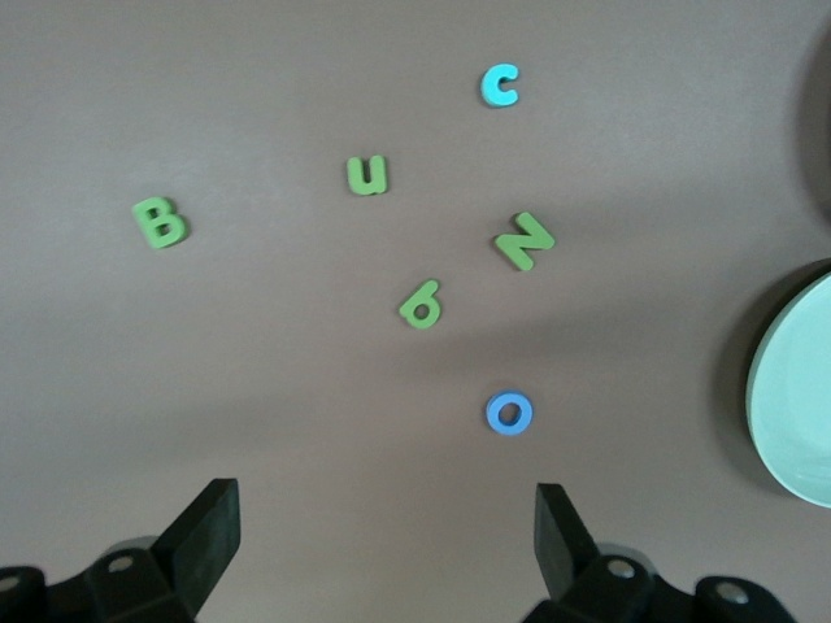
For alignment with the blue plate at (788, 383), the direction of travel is right.
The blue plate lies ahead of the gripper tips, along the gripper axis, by 21.2 cm.
